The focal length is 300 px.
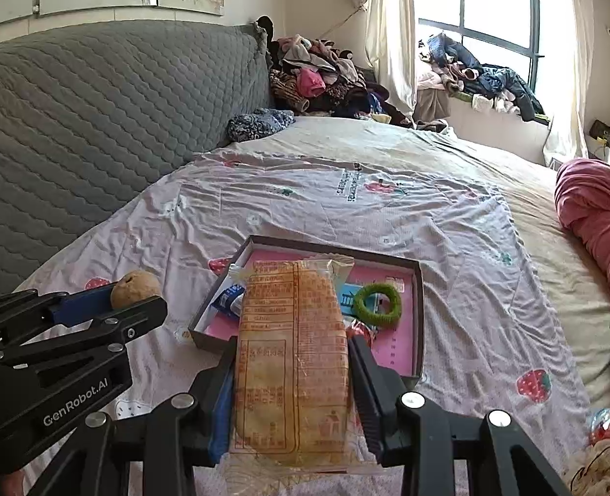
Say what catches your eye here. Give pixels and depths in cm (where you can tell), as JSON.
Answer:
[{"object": "clear-wrapped pastry packet", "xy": [292, 355]}, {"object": "walnut", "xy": [135, 289], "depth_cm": 15.8}, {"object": "box", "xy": [418, 315], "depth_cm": 40.5}]

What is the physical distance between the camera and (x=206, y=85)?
3.512ft

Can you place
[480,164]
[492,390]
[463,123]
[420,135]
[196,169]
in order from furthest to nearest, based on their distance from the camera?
[463,123]
[420,135]
[480,164]
[196,169]
[492,390]

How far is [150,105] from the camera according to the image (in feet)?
2.674

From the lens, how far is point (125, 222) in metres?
0.616

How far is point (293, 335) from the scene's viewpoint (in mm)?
100

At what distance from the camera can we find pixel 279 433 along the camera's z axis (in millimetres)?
77

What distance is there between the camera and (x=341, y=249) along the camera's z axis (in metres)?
0.514

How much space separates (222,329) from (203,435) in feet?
1.165

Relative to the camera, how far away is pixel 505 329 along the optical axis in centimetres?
38.7

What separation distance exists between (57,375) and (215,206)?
63.3cm

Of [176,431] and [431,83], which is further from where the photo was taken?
[431,83]

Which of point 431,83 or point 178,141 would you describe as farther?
point 431,83

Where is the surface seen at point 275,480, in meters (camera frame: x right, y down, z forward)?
(-0.009, 0.074, 0.074)

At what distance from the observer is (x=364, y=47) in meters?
2.051

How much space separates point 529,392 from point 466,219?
0.441 m

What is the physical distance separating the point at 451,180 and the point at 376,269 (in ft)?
1.710

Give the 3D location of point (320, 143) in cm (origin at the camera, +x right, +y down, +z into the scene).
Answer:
(6.4, -41.5, 114.4)
